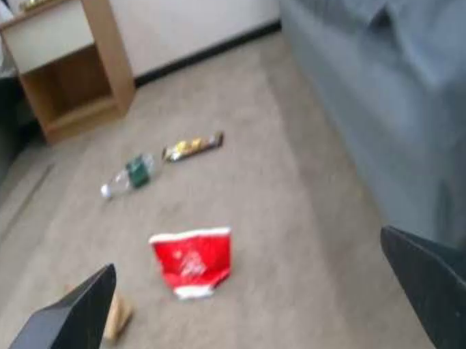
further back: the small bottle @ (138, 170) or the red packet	The small bottle
